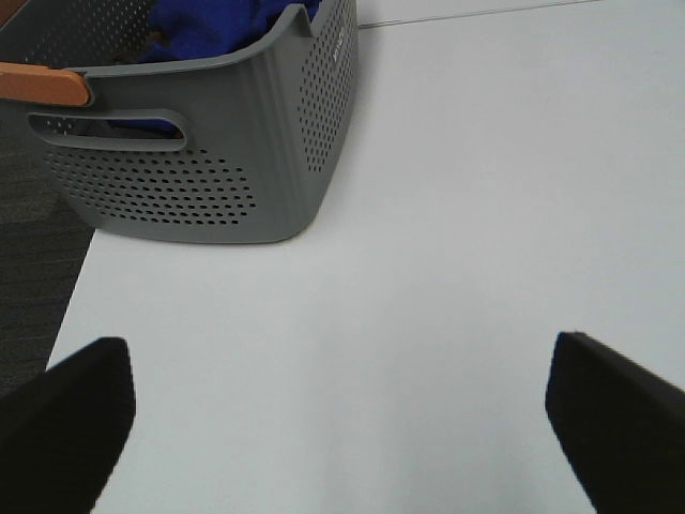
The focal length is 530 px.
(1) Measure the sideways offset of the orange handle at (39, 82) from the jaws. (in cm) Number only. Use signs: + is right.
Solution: -18.5
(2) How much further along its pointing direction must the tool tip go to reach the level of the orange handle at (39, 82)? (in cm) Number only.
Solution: 24.7
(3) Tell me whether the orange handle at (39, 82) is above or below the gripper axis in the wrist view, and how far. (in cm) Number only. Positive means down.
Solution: -4.2
